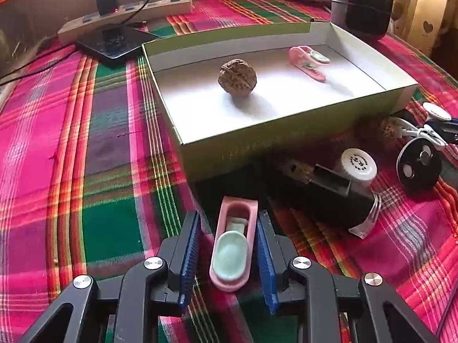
(1) Suppose the black disc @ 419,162 is pushed on its right side, camera view. Does it slide toward the walnut?
Solution: Yes.
(2) Would nudging the camera rightward bring the white cap @ 358,165 closer to the middle of the view?
Solution: Yes.
(3) A scan reads the image's pixels row by row starting from the top. Which does it reach first, the pink clip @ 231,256 or the white cap @ 358,165?
Solution: The white cap.
(4) If a crop box centered on the black disc were slid until it was centered on the pink clip, would it slide right or left?
Solution: Left.
(5) After a 90-degree counterclockwise rotation of the image, is the white cap @ 358,165 positioned above or below the pink clip?
Solution: Above.
